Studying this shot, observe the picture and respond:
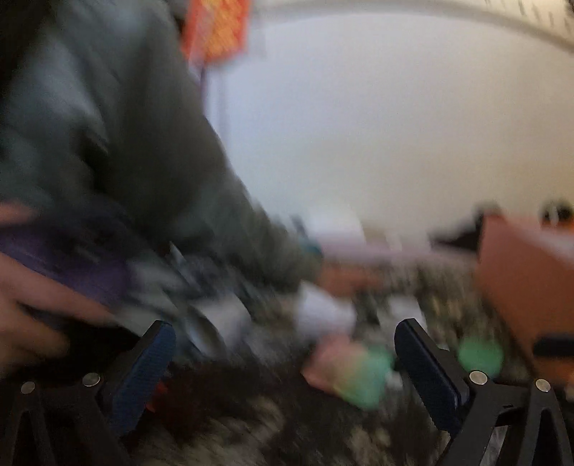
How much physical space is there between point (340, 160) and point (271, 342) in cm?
62.7

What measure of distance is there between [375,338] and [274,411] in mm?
144

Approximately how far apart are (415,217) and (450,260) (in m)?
0.246

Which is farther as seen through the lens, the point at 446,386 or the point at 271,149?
the point at 271,149

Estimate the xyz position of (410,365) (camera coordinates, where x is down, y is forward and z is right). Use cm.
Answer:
(5.1, 7.6, 5.0)

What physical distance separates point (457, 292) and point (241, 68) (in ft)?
3.277

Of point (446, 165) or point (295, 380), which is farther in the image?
point (446, 165)

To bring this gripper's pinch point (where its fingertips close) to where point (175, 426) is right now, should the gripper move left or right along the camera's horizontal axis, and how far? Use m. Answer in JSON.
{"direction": "left", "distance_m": 0.085}

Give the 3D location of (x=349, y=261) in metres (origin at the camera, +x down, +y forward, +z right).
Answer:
(0.047, 0.481, 0.134)

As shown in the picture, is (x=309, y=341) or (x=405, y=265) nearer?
(x=309, y=341)

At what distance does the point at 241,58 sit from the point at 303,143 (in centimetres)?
47.1

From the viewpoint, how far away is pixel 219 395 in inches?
6.81

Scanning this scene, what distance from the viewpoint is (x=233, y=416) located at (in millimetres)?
152

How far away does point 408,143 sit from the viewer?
2.088ft

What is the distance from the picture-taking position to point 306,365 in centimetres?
21.5

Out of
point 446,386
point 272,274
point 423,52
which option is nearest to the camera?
point 446,386

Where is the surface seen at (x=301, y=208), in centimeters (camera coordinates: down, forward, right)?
(-10.0, 80.2, 5.9)

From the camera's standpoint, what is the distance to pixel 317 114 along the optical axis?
0.719 metres

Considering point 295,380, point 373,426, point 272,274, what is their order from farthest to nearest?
point 272,274 → point 295,380 → point 373,426

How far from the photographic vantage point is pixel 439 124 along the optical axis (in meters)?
0.584

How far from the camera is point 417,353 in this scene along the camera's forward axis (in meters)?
0.073

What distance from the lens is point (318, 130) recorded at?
2.398 feet

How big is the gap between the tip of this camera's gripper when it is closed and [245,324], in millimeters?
165

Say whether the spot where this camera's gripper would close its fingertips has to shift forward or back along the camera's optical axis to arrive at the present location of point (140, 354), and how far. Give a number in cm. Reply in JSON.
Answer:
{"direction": "back", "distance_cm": 6.2}

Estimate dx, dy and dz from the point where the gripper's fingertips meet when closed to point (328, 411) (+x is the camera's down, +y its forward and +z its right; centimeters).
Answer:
(10.8, 2.8, 3.7)

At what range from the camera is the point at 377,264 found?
0.458 metres

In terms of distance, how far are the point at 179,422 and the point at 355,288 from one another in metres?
0.312
